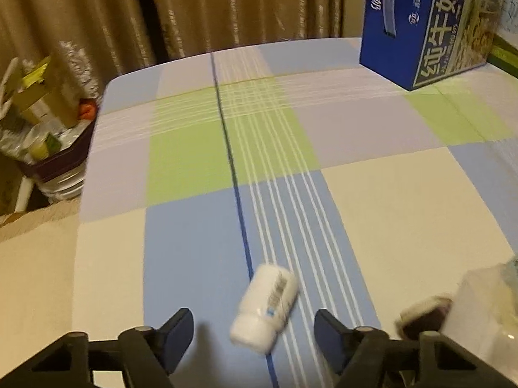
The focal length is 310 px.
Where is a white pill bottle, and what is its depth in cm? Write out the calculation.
Position in the image: (265, 306)
Edge pixels: (249, 347), (281, 266)
Size in the image = sqrt((281 - 249)^2 + (347 - 266)^2) = 87 px
Physical size: about 4.9 cm
Distance = focal length * physical size / size in the image = 310 * 4.9 / 87 = 17.5 cm
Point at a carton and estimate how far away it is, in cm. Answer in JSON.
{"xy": [428, 30], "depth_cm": 24.7}
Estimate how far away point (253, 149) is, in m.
0.27
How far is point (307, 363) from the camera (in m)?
0.17
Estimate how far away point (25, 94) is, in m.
0.56
